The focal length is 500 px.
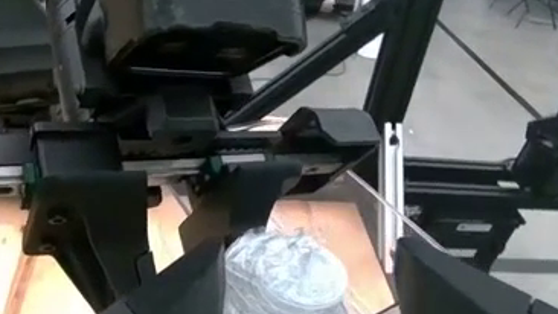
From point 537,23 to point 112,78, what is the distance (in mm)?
5281

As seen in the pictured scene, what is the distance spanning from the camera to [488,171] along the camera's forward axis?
0.636 meters

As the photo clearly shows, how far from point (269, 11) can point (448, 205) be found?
1.684 feet

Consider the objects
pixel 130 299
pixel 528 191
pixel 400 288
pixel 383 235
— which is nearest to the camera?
pixel 130 299

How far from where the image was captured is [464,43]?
382.4cm

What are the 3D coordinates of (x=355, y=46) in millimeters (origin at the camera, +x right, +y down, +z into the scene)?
(73, -105, 477)

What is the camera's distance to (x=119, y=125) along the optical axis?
15.7 centimetres

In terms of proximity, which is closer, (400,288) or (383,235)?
(400,288)

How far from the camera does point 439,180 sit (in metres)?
0.618

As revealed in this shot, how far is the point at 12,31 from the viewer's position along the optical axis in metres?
0.395

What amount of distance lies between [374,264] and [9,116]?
1.192 ft

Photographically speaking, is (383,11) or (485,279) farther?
(383,11)

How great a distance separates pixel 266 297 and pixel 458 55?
3.846m

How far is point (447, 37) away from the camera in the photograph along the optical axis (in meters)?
3.936

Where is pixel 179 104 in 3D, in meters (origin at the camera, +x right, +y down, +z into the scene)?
(-0.031, -0.016, 0.155)

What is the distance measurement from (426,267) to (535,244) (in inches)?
83.63

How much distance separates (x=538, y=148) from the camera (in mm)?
588

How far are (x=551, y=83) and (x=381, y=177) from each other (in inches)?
135.20

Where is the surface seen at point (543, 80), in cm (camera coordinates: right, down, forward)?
(181.2, -52.5, 342.5)

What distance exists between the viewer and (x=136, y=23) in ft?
0.399

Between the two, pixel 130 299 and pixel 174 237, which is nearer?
pixel 130 299

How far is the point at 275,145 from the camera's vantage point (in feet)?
0.644

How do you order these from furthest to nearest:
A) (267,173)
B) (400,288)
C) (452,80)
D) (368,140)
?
(452,80) > (368,140) > (267,173) > (400,288)
